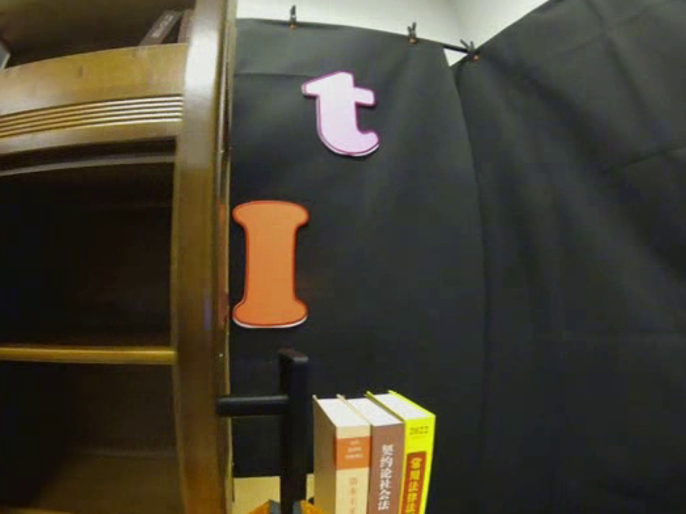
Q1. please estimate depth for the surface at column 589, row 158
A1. The depth is 34.3 inches.

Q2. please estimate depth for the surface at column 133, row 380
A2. The depth is 26.7 inches.

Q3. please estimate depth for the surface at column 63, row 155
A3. The depth is 13.8 inches.

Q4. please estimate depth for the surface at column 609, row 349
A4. The depth is 30.3 inches.

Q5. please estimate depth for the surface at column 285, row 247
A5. The depth is 37.6 inches.

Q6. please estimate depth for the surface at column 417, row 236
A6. The depth is 42.5 inches.

